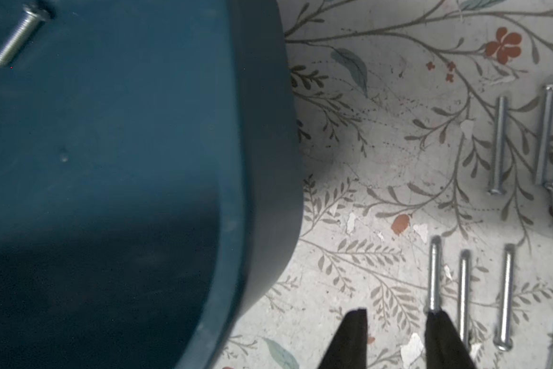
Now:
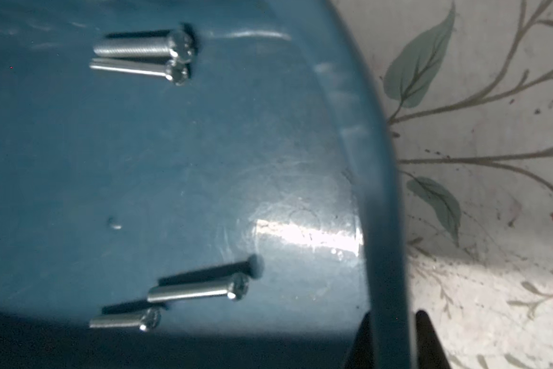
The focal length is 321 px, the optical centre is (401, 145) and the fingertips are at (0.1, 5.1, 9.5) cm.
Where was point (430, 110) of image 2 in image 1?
[342, 1]
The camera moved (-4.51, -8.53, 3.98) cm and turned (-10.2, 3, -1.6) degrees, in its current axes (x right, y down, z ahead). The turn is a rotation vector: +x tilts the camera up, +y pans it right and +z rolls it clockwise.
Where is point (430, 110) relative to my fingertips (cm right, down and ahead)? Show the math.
Same point in image 1: (342, 1)
Lens distortion: small
Corrected for the turn = (342, 1) rotated by (10.2, -3, 1.6) degrees = (323, -79)
Parallax in y = -79 − 110 = -189 px
Pixels from centre = -79 − 145 = -224 px
Depth = (focal length × move down − pixels from centre × move ahead) ÷ parallax = (321 × (-8.53) − (-224) × 3.98) ÷ (-189) = (-2738.13 − (-891.52)) ÷ (-189) = -1846.61 ÷ (-189) = 9.8 cm
Right of the camera = (x − centre x) × depth ÷ focal length = (430 − 401) × 9.8 ÷ 321 = 0.9 cm
Down from the camera = (y − centre y) × depth ÷ focal length = (110 − 145) × 9.8 ÷ 321 = -1.1 cm
Offset = (right, down, depth) − fingertips = (0.9, -1.1, 9.8) − (0.1, 5.1, 9.5) = (0.8, -6.2, 0.3) cm
Is that point where the fingertips would close? no
